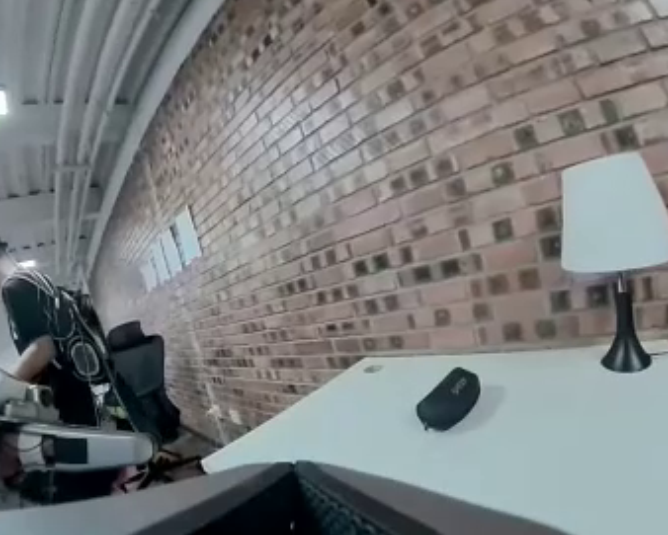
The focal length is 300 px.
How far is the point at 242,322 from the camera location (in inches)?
54.28

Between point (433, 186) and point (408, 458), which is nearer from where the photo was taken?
point (408, 458)

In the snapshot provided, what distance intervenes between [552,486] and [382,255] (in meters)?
0.683

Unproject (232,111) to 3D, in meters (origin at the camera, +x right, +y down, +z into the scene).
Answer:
(-0.412, -0.676, 1.183)

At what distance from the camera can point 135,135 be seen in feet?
6.316

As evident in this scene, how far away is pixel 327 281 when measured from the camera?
1.005 metres

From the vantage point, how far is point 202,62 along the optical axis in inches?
50.22

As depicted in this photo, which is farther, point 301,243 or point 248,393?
point 248,393

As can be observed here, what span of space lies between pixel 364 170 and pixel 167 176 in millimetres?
1394

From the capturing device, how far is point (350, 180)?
892mm

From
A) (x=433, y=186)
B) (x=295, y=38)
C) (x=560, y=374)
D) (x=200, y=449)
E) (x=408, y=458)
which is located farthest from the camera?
(x=200, y=449)

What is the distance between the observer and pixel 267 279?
1.198 metres

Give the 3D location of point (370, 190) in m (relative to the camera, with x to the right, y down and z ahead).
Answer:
(0.105, -0.220, 0.859)

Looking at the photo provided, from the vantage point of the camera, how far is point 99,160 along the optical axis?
100.73 inches

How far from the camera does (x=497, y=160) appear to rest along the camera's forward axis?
64.4 cm

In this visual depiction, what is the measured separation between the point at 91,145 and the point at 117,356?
1.706m

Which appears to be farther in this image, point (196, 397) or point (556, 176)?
point (196, 397)

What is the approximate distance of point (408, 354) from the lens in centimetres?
84.8

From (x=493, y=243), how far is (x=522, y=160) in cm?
19.6

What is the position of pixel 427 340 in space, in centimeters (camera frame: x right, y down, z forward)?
(26.4, 19.7, 80.6)

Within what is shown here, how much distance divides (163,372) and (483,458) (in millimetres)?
1894

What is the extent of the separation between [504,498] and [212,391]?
1.901 metres

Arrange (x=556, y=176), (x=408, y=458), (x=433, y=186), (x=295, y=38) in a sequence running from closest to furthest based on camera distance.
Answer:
(x=408, y=458) < (x=556, y=176) < (x=433, y=186) < (x=295, y=38)
